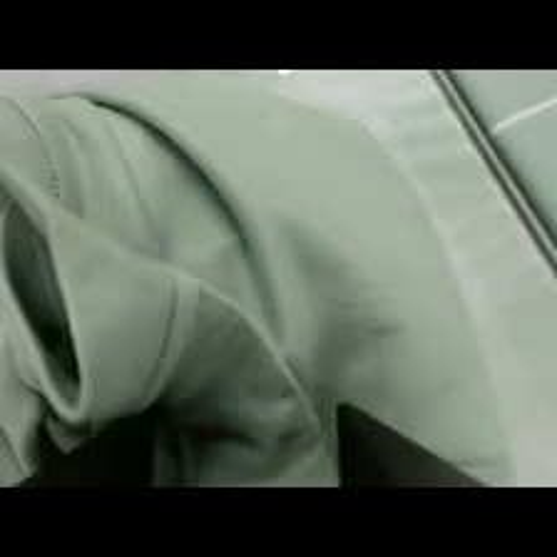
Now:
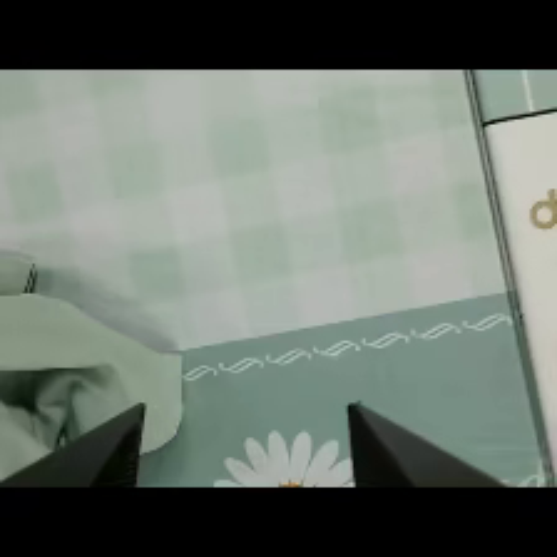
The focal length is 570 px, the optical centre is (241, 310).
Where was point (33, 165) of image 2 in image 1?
out of view
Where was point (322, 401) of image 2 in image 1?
out of view
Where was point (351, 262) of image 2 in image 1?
out of view
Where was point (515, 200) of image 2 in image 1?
out of view
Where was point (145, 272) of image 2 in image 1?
out of view
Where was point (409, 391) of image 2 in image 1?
out of view
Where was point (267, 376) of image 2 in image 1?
out of view
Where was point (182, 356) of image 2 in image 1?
out of view
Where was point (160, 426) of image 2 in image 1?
out of view
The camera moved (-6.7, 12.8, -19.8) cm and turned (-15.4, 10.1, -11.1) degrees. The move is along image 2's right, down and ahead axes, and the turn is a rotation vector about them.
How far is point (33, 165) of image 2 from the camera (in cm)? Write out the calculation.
Same point in image 1: out of view, so can't triangulate
Depth by eye ≈ 44.1 cm
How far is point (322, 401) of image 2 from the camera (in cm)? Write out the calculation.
Same point in image 1: out of view, so can't triangulate
Depth by eye ≈ 42.3 cm
